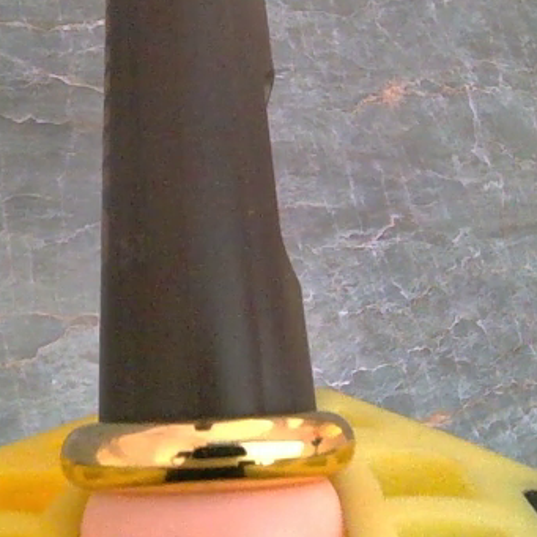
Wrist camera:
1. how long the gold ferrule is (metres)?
0.029
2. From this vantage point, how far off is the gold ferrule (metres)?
0.057
